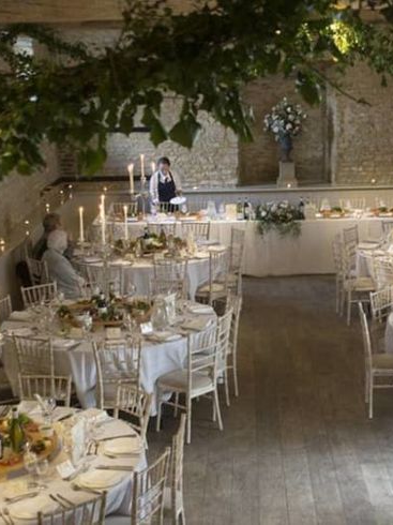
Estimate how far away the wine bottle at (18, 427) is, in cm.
569.5
